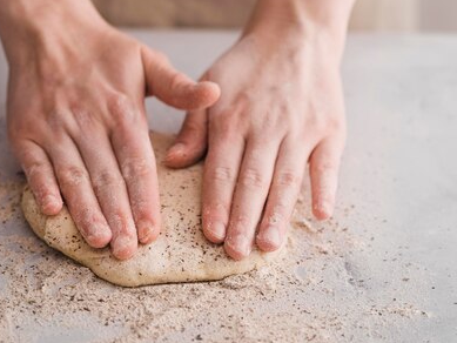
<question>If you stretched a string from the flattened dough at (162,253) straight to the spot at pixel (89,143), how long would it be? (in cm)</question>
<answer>12.0 centimetres</answer>
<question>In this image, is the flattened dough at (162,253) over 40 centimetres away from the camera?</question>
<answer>yes</answer>
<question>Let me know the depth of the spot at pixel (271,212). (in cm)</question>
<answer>98.1 centimetres</answer>
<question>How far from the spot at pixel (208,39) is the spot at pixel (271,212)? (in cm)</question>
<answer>31.5 centimetres</answer>
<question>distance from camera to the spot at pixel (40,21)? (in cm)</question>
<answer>107.6 centimetres</answer>
